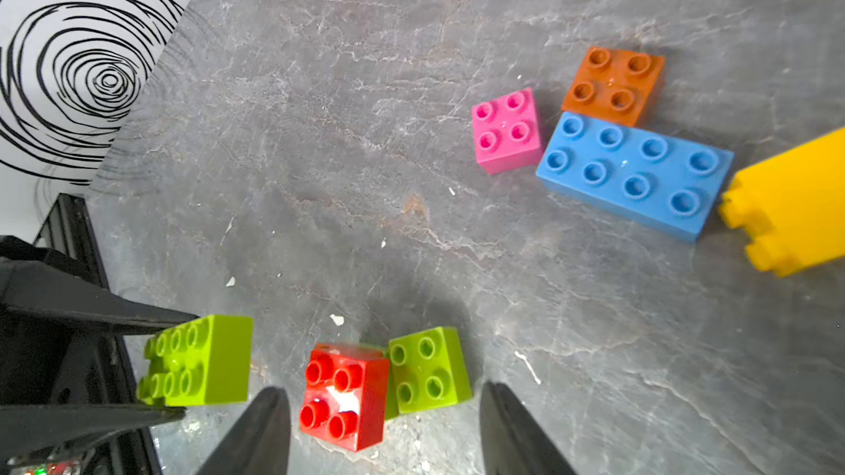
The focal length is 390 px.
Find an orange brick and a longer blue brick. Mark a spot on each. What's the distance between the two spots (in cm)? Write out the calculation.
Orange brick: pixel (614, 88), depth: about 17.1 cm
Longer blue brick: pixel (652, 176), depth: about 15.3 cm
Gap in the image plane: about 3.7 cm
Depth gap = 17.1 - 15.3 = 1.8 cm
Distance = sqrt(gap in the image plane^2 + depth gap^2) = sqrt(3.7^2 + 1.8^2) = 4.1 cm
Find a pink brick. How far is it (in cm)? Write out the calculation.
Pixel: (506, 123)
Opposite edges: (499, 99), (513, 168)
Span in pixels = sqrt((513 - 499)^2 + (168 - 99)^2) = 70 px
Actual span: about 3.4 cm
Depth = focal length * actual span / span in pixels = 390 * 3.4 / 70 = 18.9 cm
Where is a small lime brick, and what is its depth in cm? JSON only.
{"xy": [430, 382], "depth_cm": 17.8}
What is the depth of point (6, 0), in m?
0.473
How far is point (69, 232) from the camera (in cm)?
52.5
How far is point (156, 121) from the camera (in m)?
0.481
